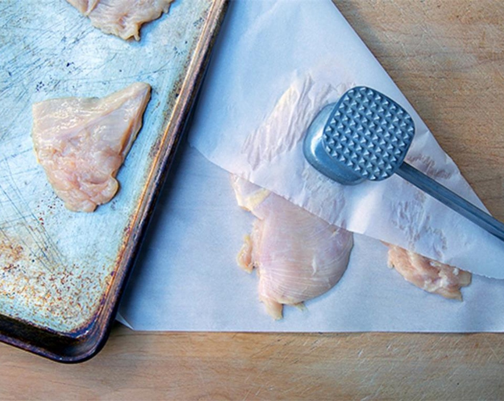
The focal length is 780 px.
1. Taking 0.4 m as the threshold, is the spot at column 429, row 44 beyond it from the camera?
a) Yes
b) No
a)
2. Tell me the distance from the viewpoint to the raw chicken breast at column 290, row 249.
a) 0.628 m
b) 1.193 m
a)
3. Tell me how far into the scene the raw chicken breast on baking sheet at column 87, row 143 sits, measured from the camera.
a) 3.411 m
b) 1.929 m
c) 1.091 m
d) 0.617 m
d)
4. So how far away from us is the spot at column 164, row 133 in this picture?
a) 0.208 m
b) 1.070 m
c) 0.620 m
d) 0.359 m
c)
